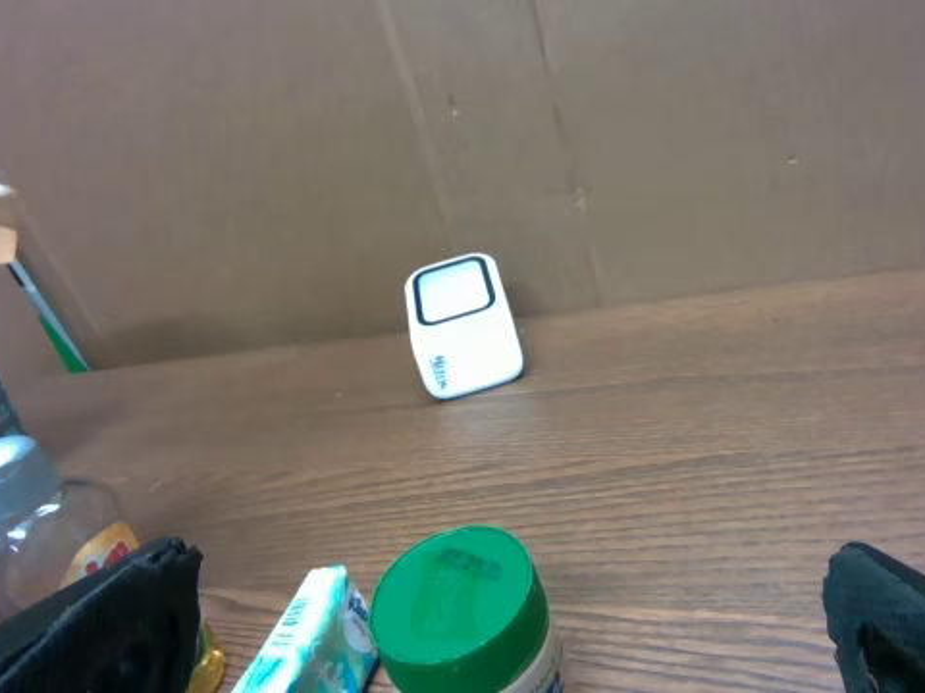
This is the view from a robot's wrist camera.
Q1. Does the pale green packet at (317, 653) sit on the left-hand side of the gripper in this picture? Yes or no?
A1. yes

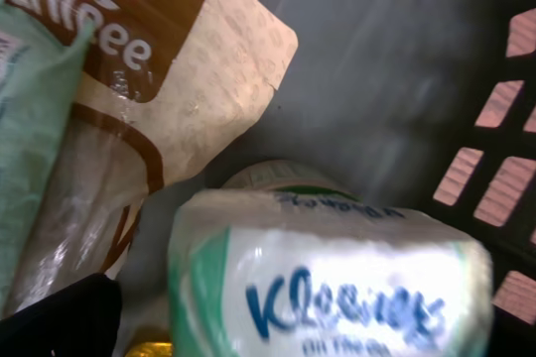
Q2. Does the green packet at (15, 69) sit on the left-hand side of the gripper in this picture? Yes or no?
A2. yes

